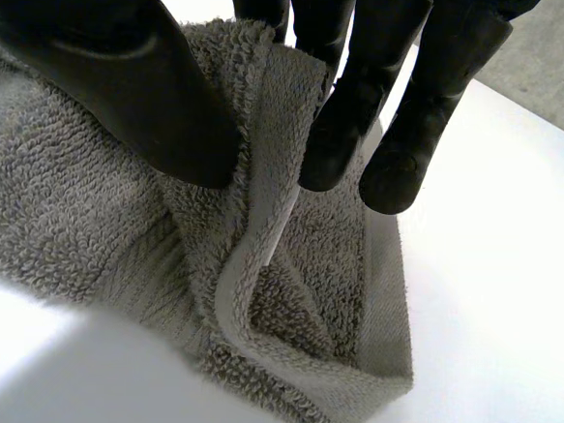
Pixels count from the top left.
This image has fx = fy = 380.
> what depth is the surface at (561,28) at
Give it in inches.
Estimated at 18.8 in.
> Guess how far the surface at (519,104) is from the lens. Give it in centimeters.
Estimated at 53.3 cm.
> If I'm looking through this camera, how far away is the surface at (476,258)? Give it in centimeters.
Maybe 21.1 cm.
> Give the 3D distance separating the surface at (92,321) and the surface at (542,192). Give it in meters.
Straight line: 0.352 m.
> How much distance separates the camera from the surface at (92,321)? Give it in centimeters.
10.9 cm from the camera.
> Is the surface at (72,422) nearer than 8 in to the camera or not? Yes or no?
yes
